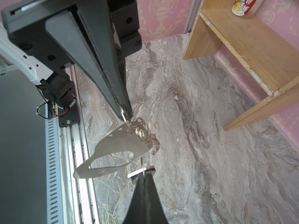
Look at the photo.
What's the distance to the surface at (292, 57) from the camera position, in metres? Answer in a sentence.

In camera coordinates, the surface at (292, 57) has a depth of 0.389 m.

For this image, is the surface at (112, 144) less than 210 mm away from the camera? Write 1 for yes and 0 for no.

1

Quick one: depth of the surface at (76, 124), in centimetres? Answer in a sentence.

The distance from the camera to the surface at (76, 124) is 46.4 cm.

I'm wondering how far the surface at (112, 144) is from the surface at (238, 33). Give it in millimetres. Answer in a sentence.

Measured in 3D, the distance from the surface at (238, 33) to the surface at (112, 144) is 536 mm.

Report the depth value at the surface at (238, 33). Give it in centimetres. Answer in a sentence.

The range from the camera to the surface at (238, 33) is 42.9 cm.

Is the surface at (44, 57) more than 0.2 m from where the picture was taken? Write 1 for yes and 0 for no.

0

